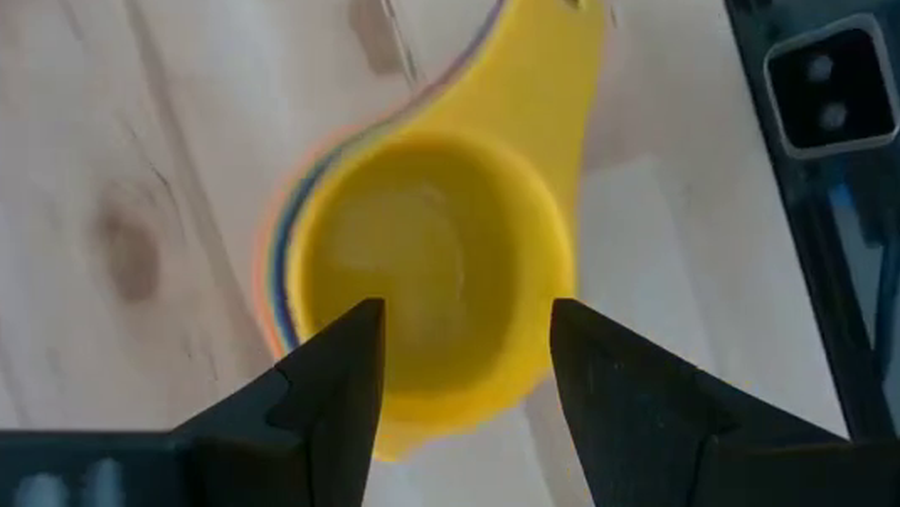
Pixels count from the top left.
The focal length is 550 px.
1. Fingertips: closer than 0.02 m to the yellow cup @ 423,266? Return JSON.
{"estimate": false}
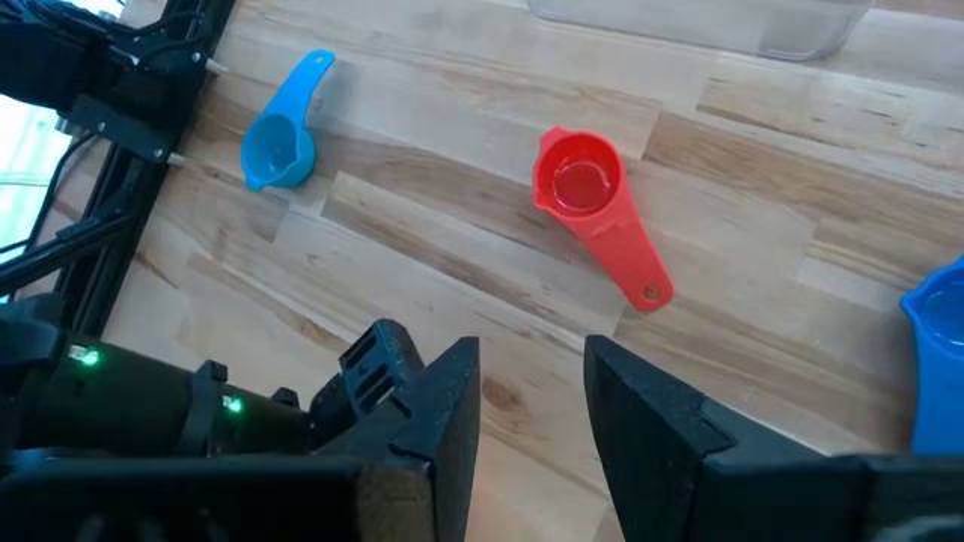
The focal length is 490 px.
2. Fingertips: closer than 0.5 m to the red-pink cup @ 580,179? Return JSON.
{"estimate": true}
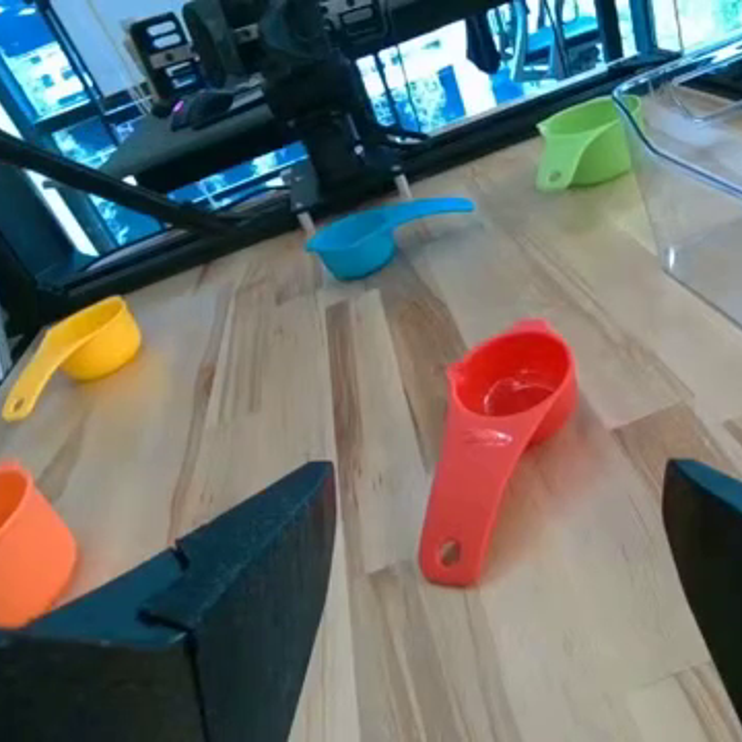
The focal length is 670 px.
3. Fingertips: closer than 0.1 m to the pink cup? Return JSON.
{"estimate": false}
